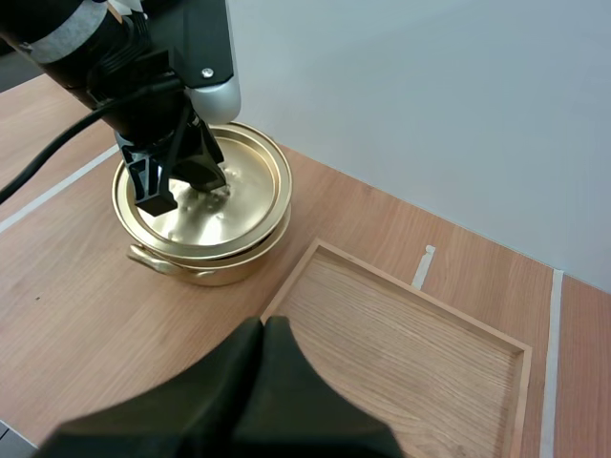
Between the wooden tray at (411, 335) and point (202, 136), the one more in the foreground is point (202, 136).
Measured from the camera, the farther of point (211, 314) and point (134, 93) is point (211, 314).
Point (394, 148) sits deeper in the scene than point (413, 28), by 108 mm.
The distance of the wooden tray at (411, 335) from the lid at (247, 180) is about 236 mm.
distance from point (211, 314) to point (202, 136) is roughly 184 mm
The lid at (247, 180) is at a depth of 379 mm.
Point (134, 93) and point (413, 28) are 287 mm apart.
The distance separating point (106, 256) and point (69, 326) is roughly 84 mm.
